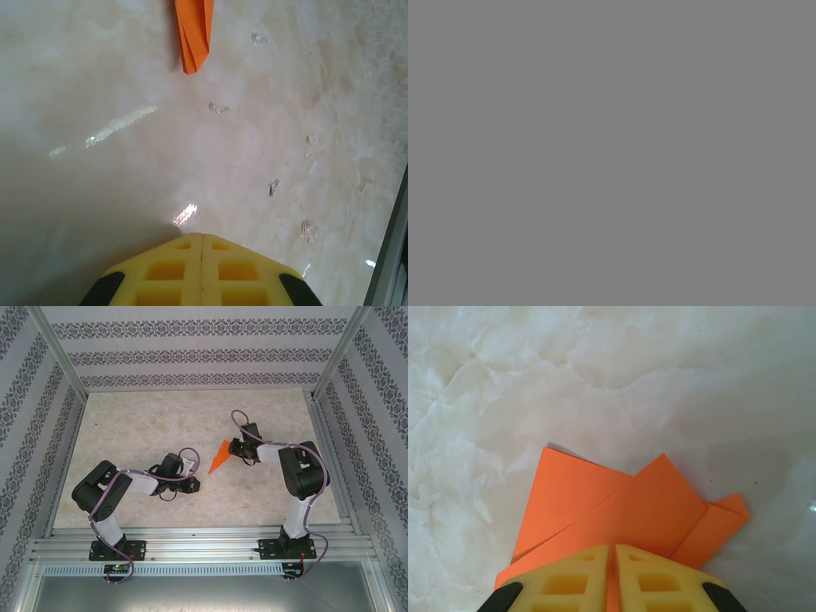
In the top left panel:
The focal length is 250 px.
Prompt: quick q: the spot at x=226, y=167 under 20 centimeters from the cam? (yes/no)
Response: yes

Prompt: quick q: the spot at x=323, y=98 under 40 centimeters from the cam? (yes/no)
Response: yes

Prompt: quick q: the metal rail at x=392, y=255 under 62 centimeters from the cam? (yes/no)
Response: yes

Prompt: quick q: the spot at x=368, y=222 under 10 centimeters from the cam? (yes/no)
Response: no

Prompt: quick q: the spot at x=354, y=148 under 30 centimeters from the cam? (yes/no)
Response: yes

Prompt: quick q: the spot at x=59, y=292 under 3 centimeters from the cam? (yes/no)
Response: no

